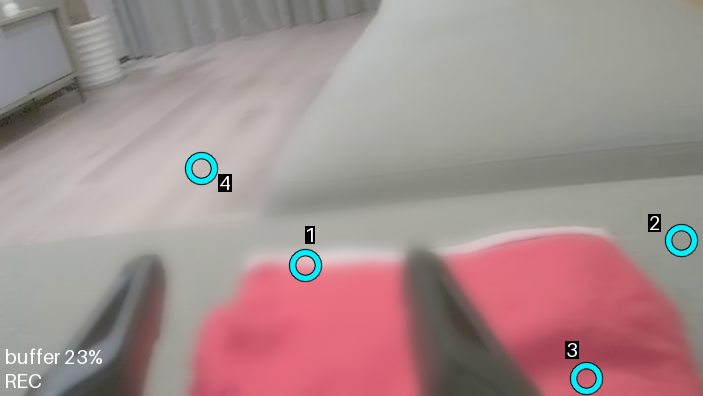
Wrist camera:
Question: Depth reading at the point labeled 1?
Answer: approximately 11.2 in

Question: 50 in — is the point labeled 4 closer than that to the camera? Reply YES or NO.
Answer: NO

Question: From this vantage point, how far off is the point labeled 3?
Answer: approximately 7.2 in

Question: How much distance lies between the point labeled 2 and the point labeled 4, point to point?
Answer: approximately 59.4 in

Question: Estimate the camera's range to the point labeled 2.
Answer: approximately 12.7 in

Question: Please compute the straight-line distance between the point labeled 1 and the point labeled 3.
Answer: approximately 5.4 in

